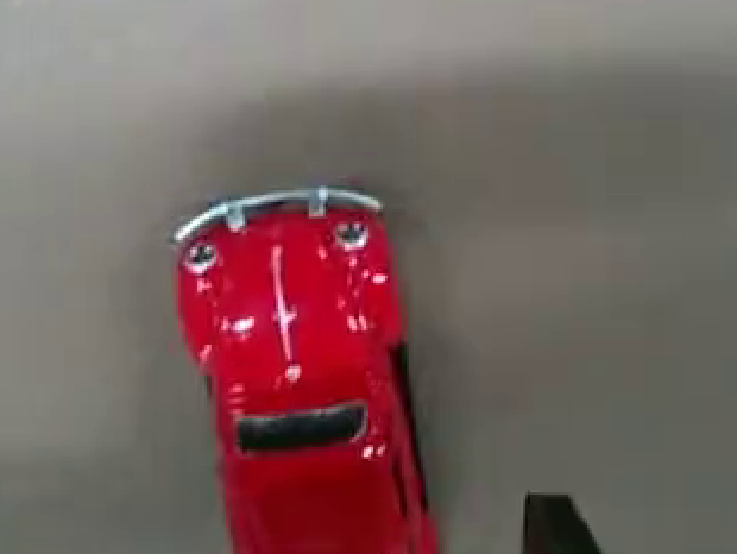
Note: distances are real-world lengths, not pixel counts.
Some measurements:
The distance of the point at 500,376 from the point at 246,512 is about 0.065 meters.
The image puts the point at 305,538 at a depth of 0.194 meters.
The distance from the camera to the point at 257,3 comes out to 0.192 meters.
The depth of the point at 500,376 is 0.216 meters.
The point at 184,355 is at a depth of 0.214 meters.
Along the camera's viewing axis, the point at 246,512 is 0.192 meters out.
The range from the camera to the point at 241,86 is 0.197 meters.
